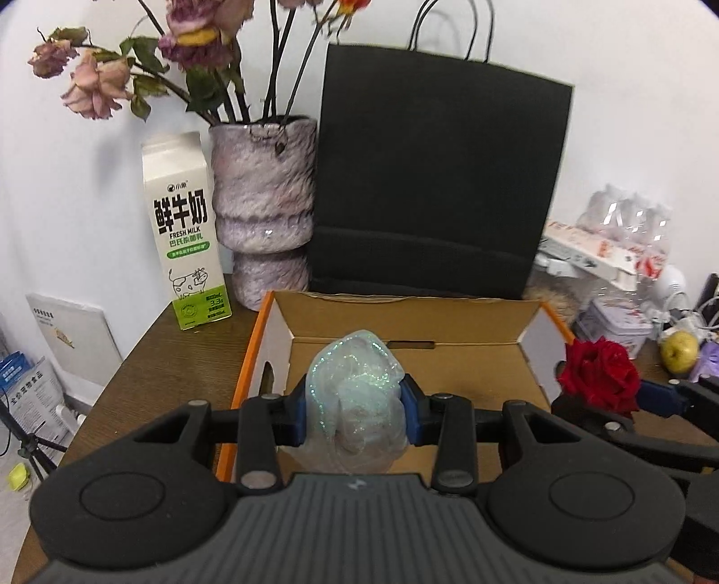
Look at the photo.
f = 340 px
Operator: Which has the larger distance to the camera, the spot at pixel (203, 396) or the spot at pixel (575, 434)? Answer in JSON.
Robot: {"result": "spot at pixel (203, 396)"}
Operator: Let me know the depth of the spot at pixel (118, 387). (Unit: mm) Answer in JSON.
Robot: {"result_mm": 297}
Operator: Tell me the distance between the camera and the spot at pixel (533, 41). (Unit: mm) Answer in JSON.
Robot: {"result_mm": 290}
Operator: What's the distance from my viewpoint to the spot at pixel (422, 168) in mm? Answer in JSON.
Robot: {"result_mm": 314}
